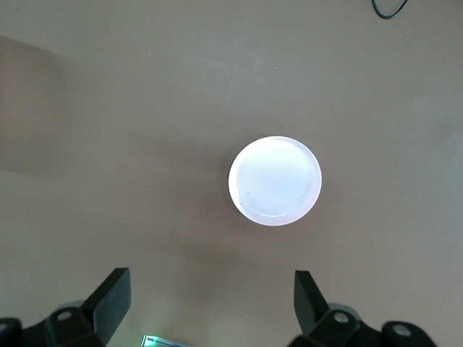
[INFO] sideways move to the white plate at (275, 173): 0.102 m right
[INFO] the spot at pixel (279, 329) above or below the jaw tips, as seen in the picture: below
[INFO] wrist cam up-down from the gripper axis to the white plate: 0.014 m up
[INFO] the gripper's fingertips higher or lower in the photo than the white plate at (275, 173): lower
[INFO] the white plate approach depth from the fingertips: 0.413 m
